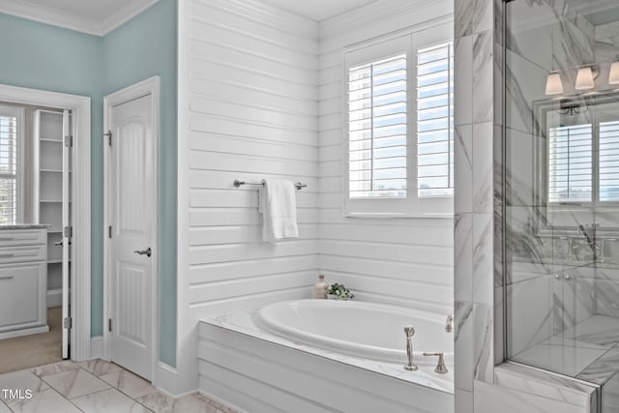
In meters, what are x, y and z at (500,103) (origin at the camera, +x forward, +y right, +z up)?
(1.69, 0.66, 0.35)

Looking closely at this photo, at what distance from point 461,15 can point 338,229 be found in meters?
2.28

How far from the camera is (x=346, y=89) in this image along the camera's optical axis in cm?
381

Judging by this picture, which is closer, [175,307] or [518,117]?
[518,117]

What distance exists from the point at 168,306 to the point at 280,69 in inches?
75.8

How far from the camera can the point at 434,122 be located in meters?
3.23

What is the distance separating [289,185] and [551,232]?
89.5 inches

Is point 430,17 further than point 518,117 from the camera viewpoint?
Yes

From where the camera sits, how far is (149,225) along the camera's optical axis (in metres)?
3.39

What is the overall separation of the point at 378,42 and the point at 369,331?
2.06 metres

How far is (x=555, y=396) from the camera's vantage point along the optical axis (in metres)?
1.54

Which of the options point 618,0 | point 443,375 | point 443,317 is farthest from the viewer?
point 443,317

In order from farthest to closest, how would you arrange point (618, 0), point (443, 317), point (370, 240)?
point (370, 240) → point (443, 317) → point (618, 0)

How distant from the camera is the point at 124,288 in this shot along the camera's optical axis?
144 inches

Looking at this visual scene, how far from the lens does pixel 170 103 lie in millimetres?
3188

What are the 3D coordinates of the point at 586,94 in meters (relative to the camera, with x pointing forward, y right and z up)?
(1.51, 0.85, 0.35)

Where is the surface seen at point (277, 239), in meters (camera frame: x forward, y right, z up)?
(3.51, -0.23, -0.23)

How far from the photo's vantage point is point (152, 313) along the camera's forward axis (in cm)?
329

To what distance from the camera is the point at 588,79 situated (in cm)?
150

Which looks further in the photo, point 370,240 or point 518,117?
point 370,240

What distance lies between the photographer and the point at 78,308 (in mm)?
3758

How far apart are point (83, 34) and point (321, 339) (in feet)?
9.87

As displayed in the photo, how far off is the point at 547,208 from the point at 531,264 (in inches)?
7.8
